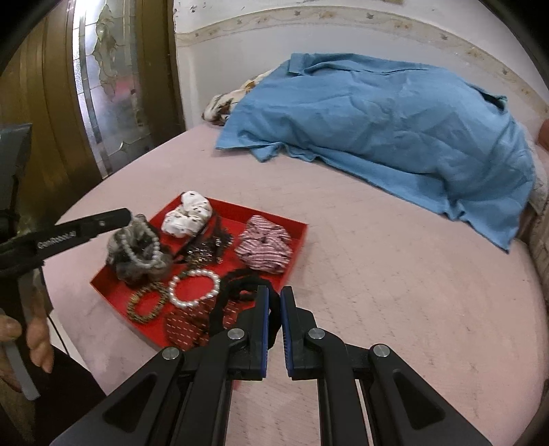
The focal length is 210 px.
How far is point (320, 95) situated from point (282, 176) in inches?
11.99

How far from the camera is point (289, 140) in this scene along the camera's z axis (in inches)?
21.73

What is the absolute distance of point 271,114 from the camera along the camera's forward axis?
0.536 metres

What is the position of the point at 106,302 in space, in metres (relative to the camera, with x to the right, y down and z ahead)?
(-0.241, 0.095, 0.227)

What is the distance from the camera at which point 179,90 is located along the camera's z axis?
907 millimetres

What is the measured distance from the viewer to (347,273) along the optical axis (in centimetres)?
28.4

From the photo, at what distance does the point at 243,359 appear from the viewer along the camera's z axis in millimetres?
68

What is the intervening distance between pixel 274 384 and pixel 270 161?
0.498 m

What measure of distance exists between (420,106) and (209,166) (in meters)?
0.571

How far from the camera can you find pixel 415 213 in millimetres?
383

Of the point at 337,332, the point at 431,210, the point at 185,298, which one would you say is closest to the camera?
the point at 337,332

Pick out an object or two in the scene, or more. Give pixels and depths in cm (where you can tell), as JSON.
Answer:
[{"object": "grey scrunchie", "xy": [143, 243], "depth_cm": 25.5}, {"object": "red tray", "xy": [298, 236]}, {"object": "brown bead bracelet", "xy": [143, 305]}, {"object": "black wavy hair tie", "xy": [236, 291]}, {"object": "white pearl bracelet", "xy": [196, 286]}]

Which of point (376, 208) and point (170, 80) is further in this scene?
point (170, 80)

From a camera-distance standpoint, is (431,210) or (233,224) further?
(431,210)

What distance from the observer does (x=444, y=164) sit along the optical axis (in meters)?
0.360

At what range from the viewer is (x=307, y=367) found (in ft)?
0.215

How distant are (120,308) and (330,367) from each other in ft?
0.923

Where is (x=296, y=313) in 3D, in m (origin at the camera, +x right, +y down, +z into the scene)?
(0.012, 0.037, 0.096)
